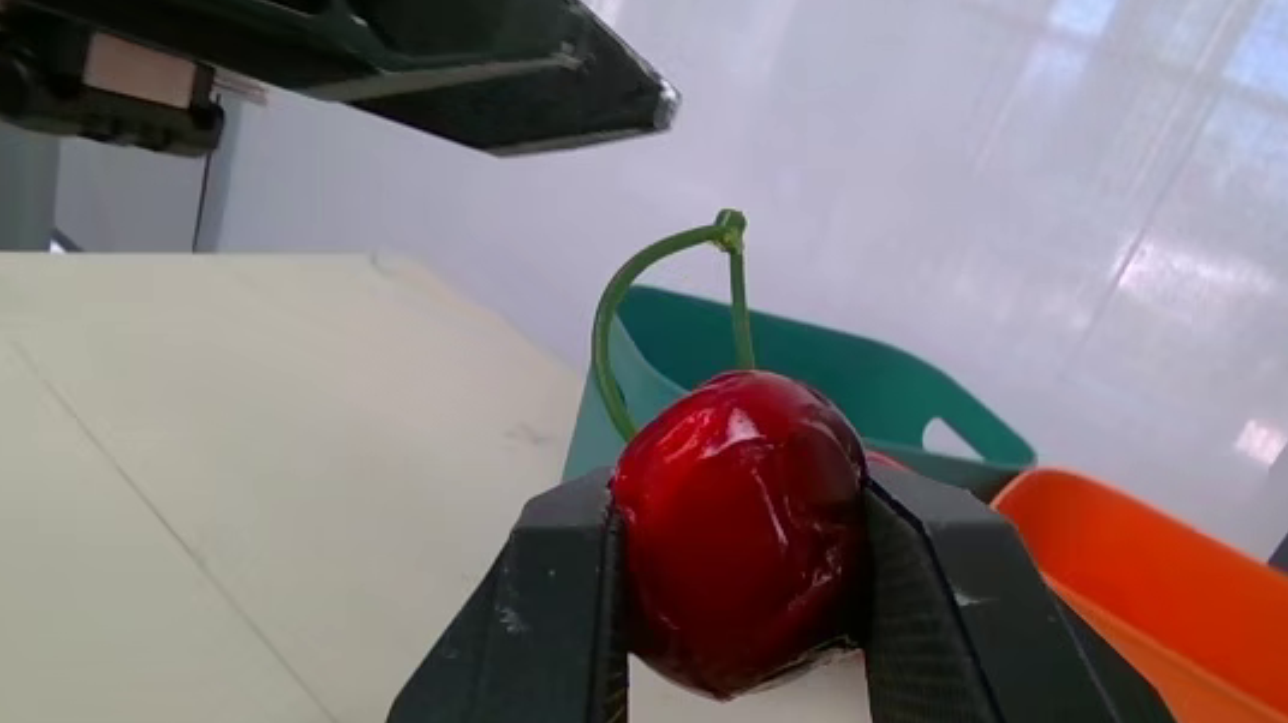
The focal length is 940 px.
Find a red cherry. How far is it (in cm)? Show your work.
Position in the image: (736, 488)
Edges: (725, 375), (763, 682)
Size in the image = √((763 − 725)² + (682 − 375)²) = 309 px
Actual size ≈ 2.9 cm
Depth = focal length × actual size ÷ size in the image = 940 × 2.9 ÷ 309 = 8.8 cm
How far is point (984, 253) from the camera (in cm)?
73.1
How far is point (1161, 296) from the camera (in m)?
0.666
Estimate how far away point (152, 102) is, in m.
0.130
